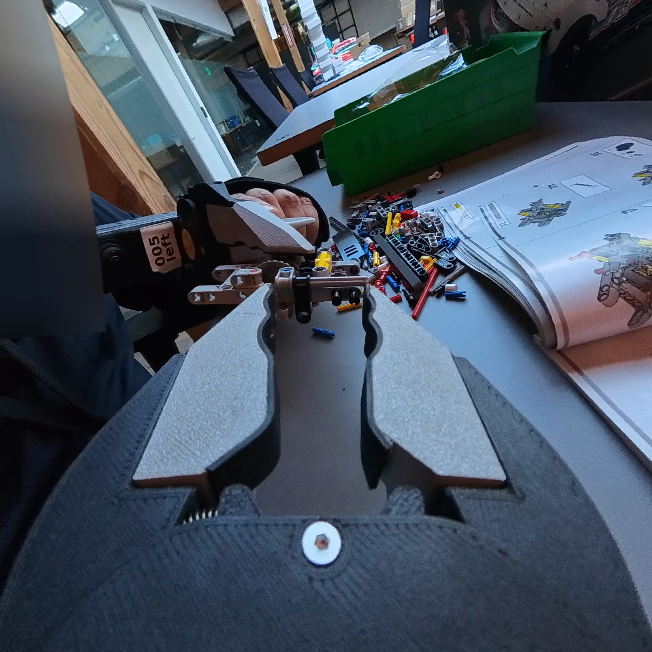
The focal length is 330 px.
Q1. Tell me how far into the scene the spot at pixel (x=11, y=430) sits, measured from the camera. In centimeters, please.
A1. 21.7 cm

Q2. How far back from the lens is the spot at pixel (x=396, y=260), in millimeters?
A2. 309 mm

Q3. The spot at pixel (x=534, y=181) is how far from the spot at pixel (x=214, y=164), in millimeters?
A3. 4964 mm

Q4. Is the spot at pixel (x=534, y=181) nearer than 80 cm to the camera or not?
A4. yes

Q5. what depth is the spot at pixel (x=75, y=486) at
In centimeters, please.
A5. 6.1 cm

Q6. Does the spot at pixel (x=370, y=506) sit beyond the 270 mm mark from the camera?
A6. no

